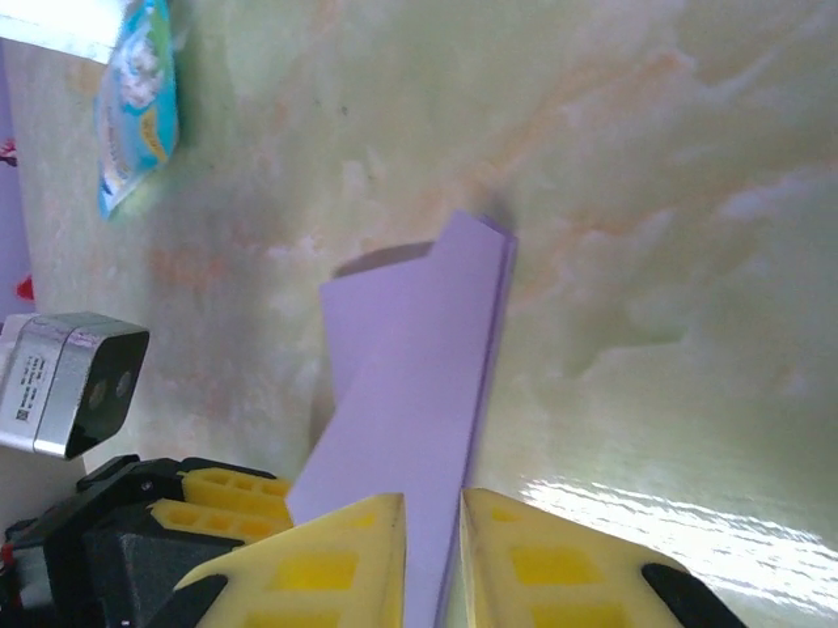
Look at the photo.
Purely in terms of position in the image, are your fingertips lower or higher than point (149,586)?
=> Higher.
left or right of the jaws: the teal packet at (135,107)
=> Left.
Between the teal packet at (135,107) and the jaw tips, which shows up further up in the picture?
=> The teal packet at (135,107).
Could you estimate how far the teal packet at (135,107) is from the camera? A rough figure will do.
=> Approximately 26 cm.
